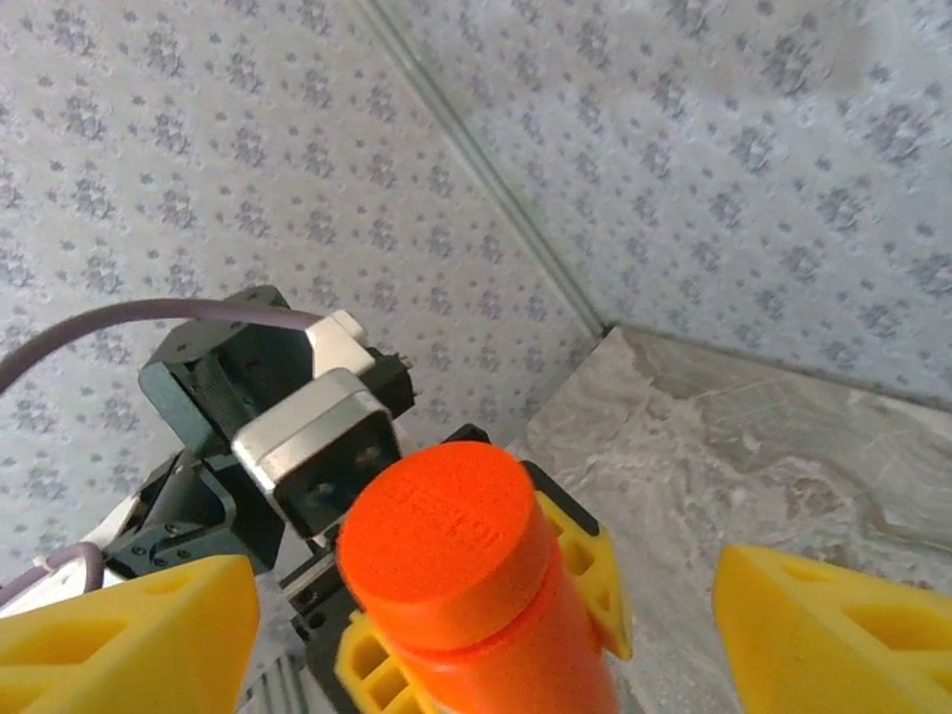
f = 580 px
### Moving forward 1 cm along where it's aimed, does the hand stay short of the orange cap at pixel x=444, y=546? Reply YES or NO.
YES

### What's the lateral misalignment of the orange cap at pixel x=444, y=546 relative to the jaws?
left: 0.9 cm

